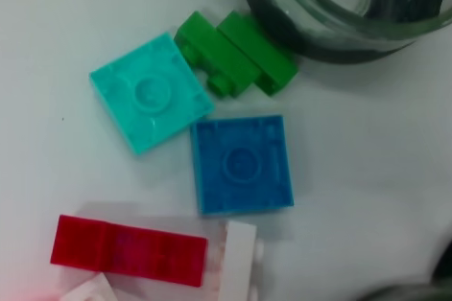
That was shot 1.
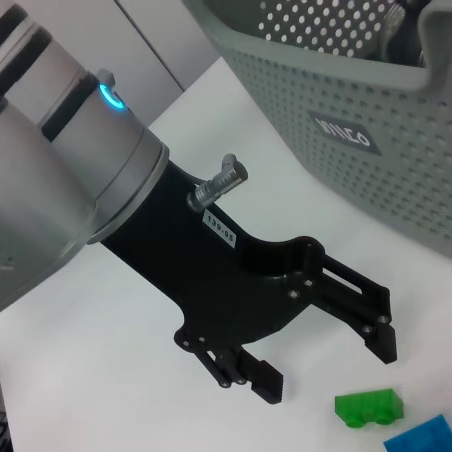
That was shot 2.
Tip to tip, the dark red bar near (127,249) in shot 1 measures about 1.9 inches.
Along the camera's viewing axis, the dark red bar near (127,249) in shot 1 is 7.3 inches out.
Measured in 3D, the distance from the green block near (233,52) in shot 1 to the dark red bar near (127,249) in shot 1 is 2.9 inches.
